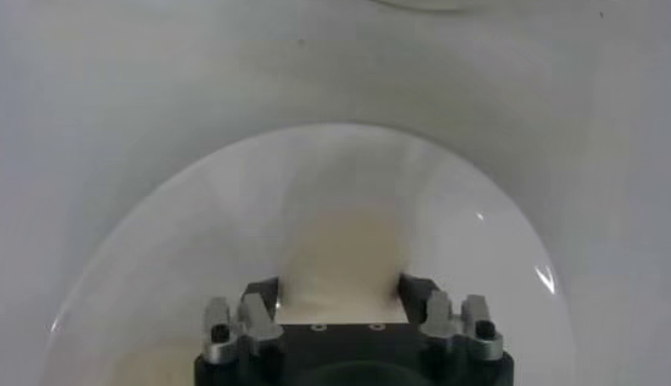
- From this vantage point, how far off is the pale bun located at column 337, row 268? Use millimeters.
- 232 millimeters.
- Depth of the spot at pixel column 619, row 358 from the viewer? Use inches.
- 11.9 inches.
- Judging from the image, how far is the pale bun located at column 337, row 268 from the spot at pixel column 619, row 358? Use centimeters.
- 23.4 centimeters.
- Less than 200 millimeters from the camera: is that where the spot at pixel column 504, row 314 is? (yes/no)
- No.
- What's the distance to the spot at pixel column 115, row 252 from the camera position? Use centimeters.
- 19.3 centimeters.
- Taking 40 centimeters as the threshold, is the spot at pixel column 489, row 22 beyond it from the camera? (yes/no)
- No.
